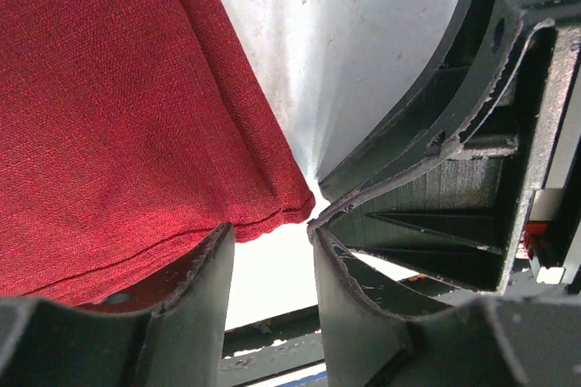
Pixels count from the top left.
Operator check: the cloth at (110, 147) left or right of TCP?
Left.

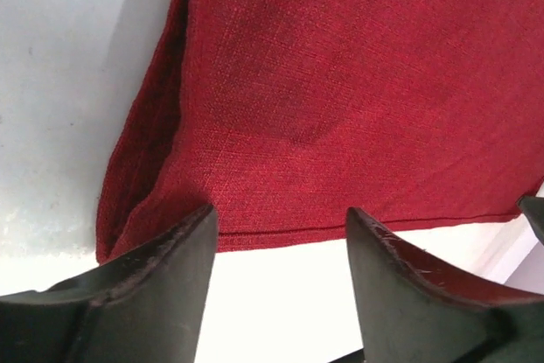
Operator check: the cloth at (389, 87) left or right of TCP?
Right.

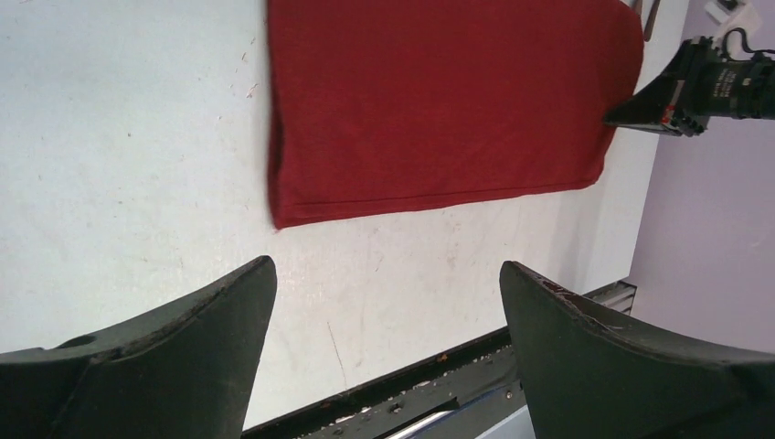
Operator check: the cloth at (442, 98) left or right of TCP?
Right.

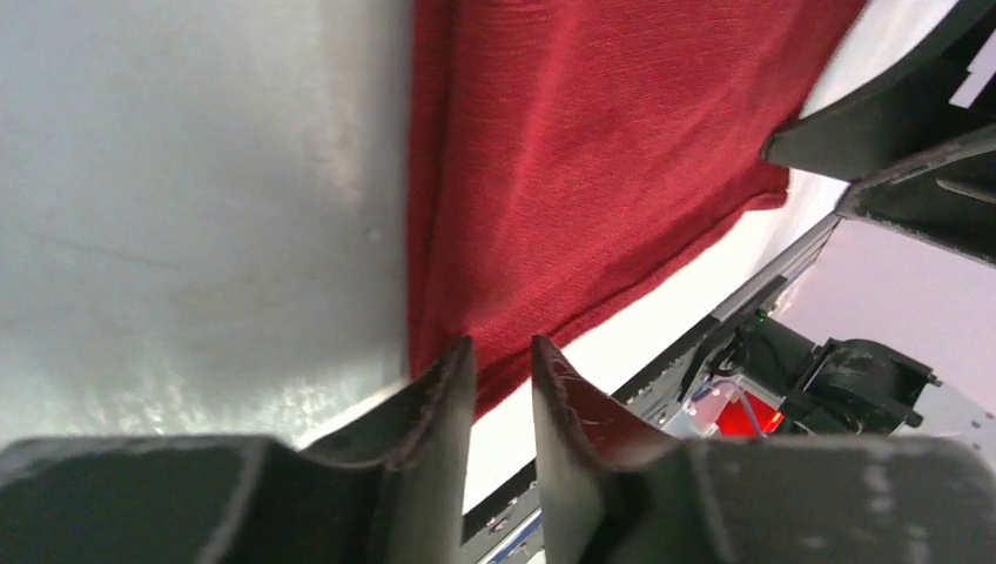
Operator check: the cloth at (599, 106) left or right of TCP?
Right.

